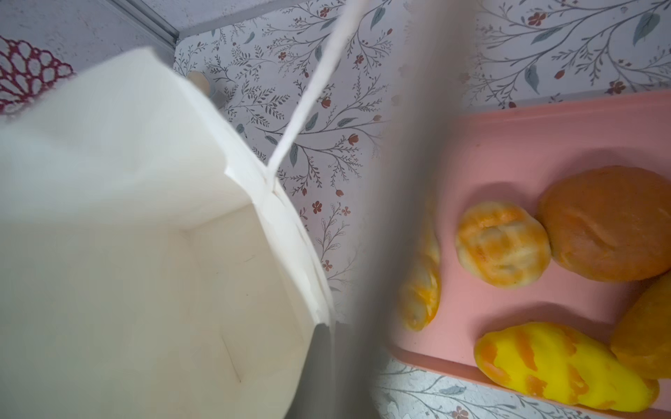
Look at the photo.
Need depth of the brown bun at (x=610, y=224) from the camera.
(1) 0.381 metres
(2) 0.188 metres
2
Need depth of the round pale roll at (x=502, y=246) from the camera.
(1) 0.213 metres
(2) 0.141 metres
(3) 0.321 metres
1
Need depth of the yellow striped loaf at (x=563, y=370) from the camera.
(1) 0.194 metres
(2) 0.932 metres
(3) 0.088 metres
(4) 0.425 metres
1
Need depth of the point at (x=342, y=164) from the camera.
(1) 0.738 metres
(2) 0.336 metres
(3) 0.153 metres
2
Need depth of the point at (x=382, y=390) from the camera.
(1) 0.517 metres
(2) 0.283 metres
2
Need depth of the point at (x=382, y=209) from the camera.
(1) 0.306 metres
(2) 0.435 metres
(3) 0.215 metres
1
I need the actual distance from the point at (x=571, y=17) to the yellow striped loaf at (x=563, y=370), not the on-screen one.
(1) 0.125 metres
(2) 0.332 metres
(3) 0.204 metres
2
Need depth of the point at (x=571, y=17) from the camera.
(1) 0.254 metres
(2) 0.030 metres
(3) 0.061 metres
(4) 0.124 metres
1
